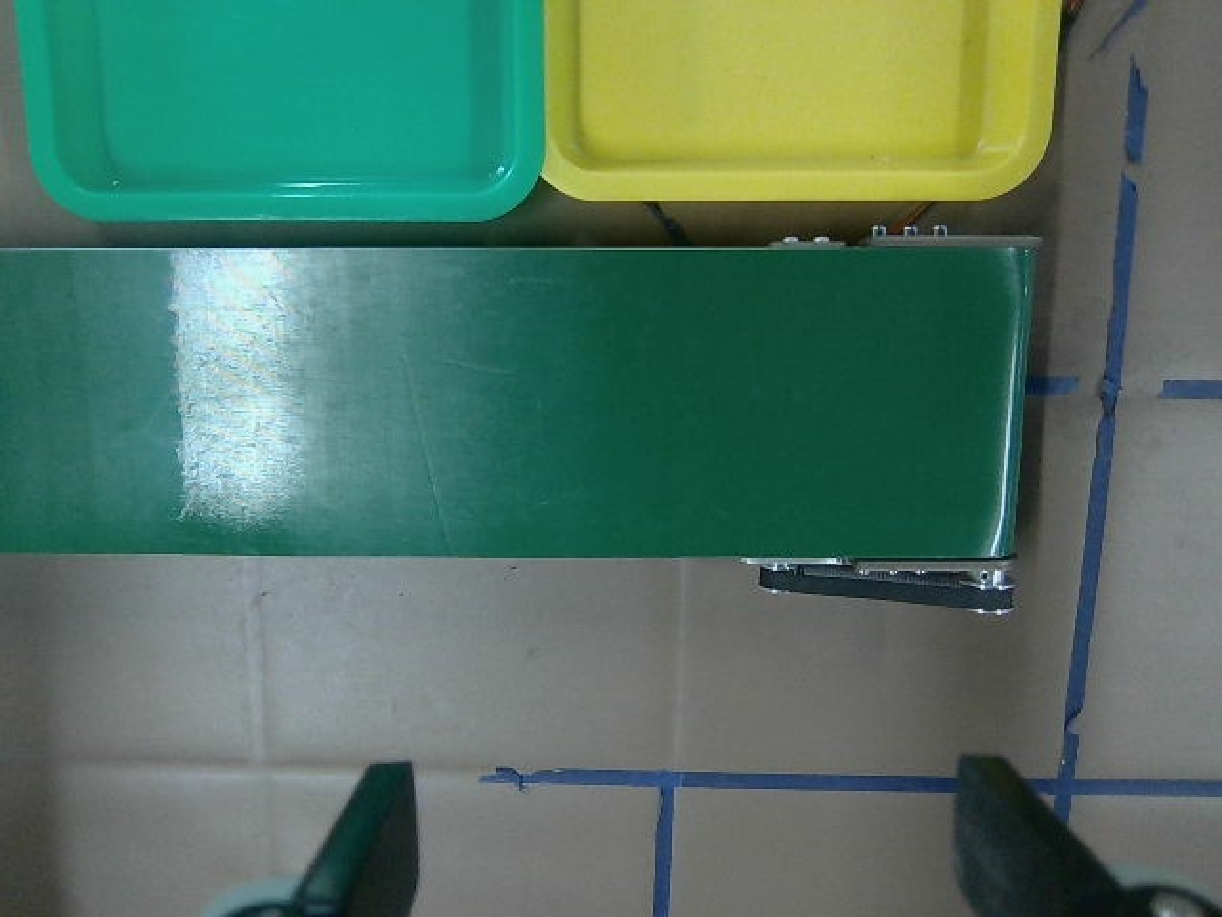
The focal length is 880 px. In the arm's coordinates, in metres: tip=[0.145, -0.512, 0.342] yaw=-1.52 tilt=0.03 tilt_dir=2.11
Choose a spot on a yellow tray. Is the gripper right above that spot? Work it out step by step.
Yellow tray: at (680, 100)
Going straight down, the gripper lands at: (655, 519)
Error right in the image ≈ 0.017 m
Error up in the image ≈ 0.213 m
Image right, in the arm's axes = (cos(yaw), sin(yaw)) = (cos(-1.52), sin(-1.52)) = (0.051, -0.999)
Image up, in the arm's axes = (-sin(yaw), cos(yaw)) = (0.999, 0.051)
Move = error right × image right + error up × image up = 0.017 × (0.051, -0.999) + 0.213 × (0.999, 0.051) = (0.214, -0.006) m
Target = tip + move = (0.145, -0.512) + (0.214, -0.006) = (0.359, -0.518) m
Length of the move = √(0.214² + (-0.006)²) = 0.214 m
Lined up (within 0.02 m)? 0.214 ≥ 0.02, so no
